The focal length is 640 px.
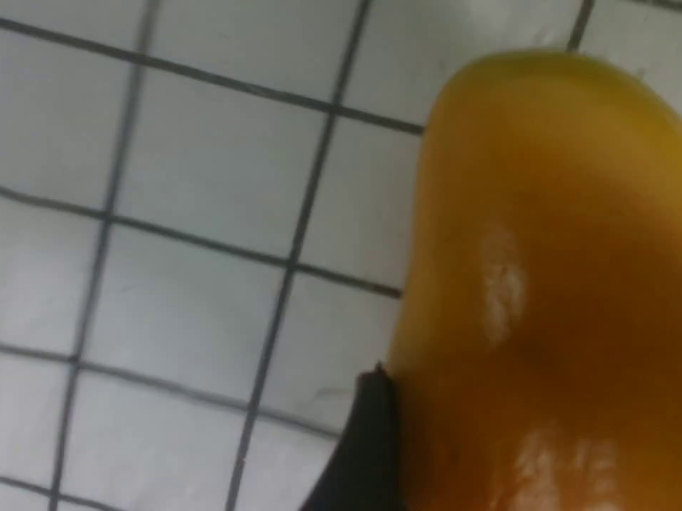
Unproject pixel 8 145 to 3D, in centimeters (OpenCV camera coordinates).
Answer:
(-9.4, -3.1, 18.1)

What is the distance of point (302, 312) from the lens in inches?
7.20

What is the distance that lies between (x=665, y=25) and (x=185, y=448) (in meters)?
0.18

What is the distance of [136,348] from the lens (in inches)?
7.39

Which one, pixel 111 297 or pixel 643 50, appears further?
pixel 111 297

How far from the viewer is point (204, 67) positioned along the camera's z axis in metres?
0.18

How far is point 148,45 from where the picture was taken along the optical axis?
0.17 m

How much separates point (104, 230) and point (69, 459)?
0.240ft

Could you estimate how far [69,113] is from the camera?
0.18 metres

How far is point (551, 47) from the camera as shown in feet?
0.55

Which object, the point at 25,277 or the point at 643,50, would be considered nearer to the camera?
the point at 643,50

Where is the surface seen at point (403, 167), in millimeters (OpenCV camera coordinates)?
(17, -24, 176)

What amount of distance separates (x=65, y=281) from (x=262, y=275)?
0.196ft

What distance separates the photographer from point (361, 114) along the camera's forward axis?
0.573 ft

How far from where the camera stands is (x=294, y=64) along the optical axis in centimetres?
17.4

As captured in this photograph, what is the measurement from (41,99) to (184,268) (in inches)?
2.42

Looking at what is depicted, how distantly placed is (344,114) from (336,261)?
0.132 ft

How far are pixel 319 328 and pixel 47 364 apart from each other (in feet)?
0.28

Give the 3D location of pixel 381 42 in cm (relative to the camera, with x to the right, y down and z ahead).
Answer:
(1.0, -5.6, 17.2)

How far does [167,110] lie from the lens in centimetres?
17.8
